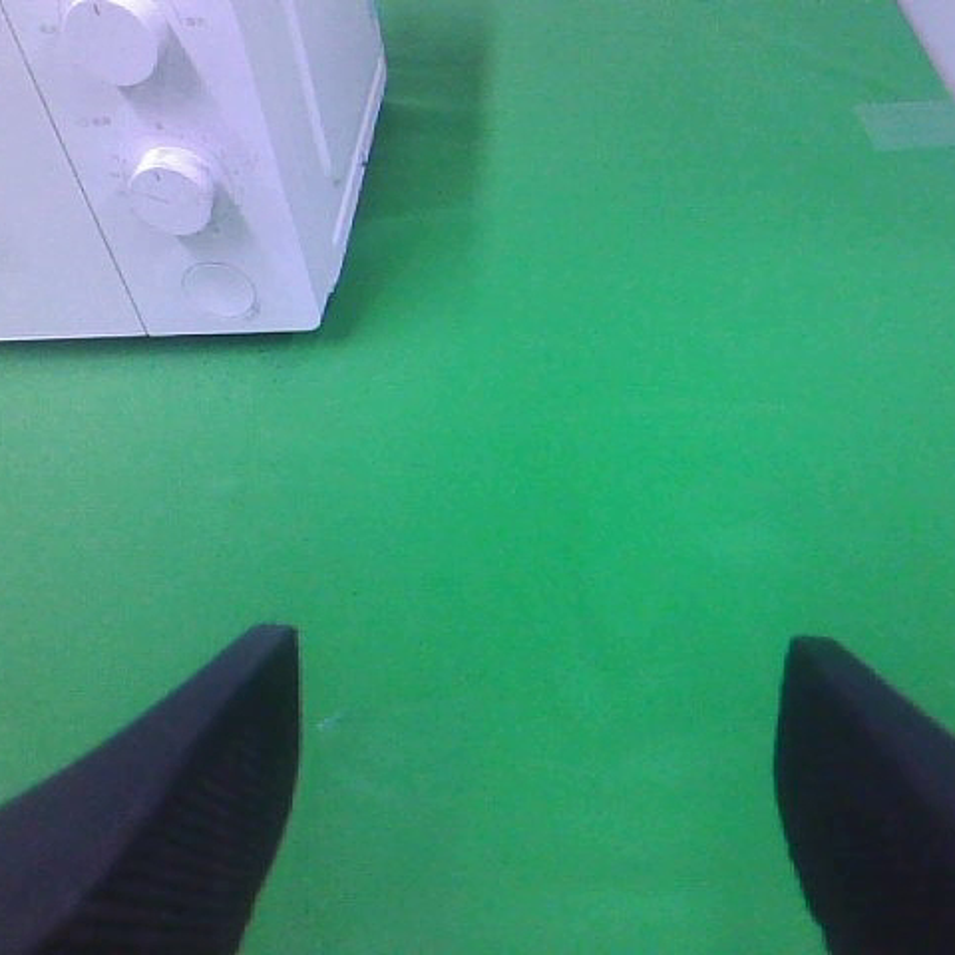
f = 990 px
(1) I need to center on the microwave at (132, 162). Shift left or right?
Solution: left
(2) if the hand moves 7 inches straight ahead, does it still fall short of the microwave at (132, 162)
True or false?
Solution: true
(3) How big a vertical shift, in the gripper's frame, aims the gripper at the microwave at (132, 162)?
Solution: 1.1 inches up
